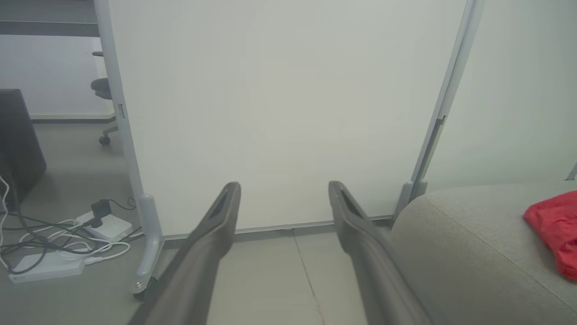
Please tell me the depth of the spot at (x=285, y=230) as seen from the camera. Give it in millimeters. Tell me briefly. The spot at (x=285, y=230) sits about 928 millimetres away.
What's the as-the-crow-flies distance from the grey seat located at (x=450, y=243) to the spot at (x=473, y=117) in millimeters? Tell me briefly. Looks like 615 millimetres.
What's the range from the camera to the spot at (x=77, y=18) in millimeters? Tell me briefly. 513 millimetres.
